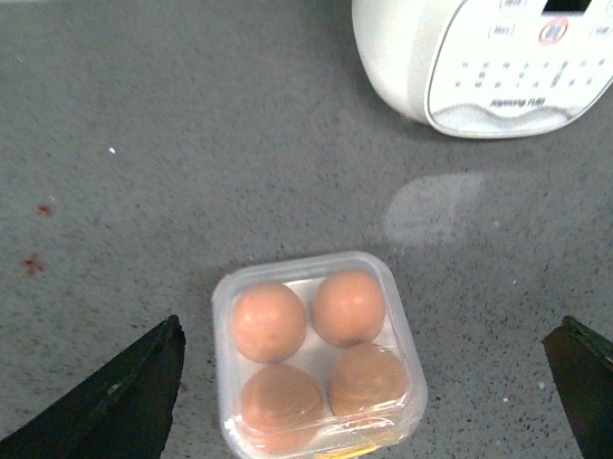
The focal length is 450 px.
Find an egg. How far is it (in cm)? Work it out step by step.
Pixel: (270, 313)
Opposite edges: (270, 283), (270, 362)
Span in the image = 362 - 283 = 79 px
True span: about 4.0 cm
Depth = focal length * true span / span in the image = 450 * 4.0 / 79 = 22.8 cm
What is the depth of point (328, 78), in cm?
43.3
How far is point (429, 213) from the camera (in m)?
0.346
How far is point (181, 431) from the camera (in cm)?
24.4
